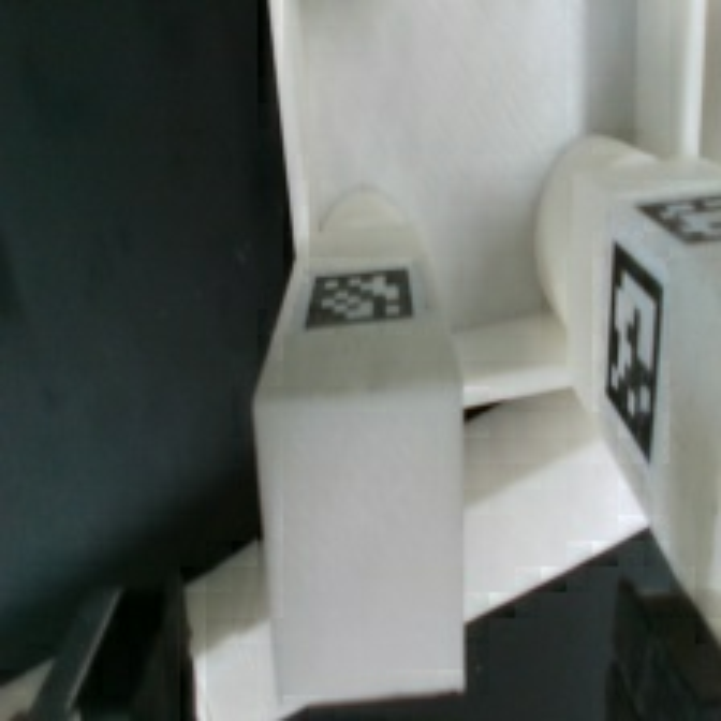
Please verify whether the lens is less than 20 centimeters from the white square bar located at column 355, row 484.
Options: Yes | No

Yes

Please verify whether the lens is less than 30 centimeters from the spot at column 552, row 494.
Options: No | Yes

Yes

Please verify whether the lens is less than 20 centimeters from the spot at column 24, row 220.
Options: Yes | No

Yes

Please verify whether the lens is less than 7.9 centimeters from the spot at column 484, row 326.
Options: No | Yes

No

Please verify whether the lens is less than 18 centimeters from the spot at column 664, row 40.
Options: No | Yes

Yes

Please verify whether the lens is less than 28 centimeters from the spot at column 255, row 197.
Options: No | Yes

Yes

